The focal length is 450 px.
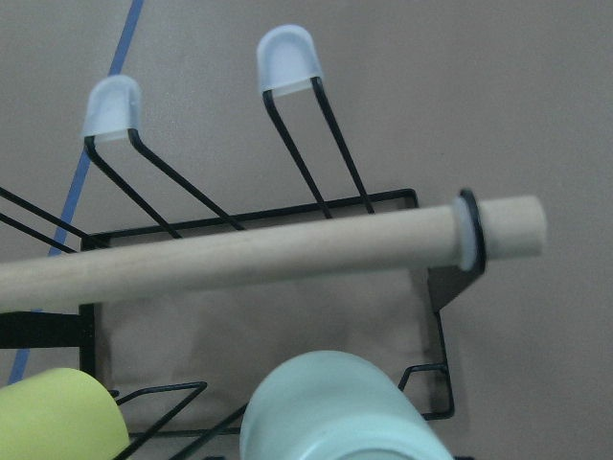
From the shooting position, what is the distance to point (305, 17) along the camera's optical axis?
327 mm

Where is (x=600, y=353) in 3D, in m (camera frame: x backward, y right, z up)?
(-0.244, 0.161, -0.066)

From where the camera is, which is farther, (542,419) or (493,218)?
(542,419)

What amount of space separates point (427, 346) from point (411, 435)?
14.9 centimetres

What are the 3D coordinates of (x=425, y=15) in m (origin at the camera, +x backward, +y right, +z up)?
(-0.308, 0.082, 0.150)

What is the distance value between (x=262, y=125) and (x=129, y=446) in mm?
213

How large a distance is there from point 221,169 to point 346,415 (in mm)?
221

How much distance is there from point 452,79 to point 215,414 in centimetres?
26.4

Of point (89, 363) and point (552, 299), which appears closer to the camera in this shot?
point (552, 299)

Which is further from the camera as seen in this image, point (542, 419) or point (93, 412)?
point (542, 419)

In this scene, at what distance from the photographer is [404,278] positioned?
0.272 m

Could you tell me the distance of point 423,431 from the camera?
125 millimetres

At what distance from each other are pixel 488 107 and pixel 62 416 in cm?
28.5

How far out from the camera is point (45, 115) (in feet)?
1.159

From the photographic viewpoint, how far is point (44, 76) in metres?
0.362

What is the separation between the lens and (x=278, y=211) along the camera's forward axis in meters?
0.293

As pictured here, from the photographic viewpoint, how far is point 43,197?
0.336 m

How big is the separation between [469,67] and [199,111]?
19.0 centimetres

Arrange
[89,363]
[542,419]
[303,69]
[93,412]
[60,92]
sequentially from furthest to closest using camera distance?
1. [60,92]
2. [89,363]
3. [542,419]
4. [93,412]
5. [303,69]

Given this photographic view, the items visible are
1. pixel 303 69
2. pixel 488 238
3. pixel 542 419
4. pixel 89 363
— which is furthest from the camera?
pixel 89 363

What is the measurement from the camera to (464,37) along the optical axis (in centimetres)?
29.9

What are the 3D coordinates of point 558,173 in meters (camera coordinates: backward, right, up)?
(-0.269, 0.152, 0.035)

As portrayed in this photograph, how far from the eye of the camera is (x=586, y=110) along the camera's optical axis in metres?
0.274
